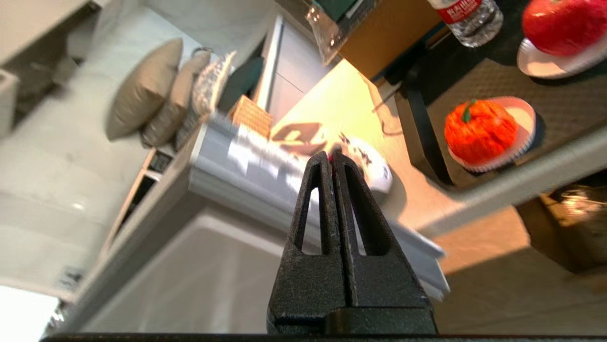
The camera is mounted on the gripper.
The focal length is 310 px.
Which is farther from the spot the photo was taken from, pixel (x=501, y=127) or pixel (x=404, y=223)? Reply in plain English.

Pixel (x=404, y=223).

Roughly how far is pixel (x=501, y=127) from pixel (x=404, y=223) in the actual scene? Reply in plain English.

Close to 18.5cm.

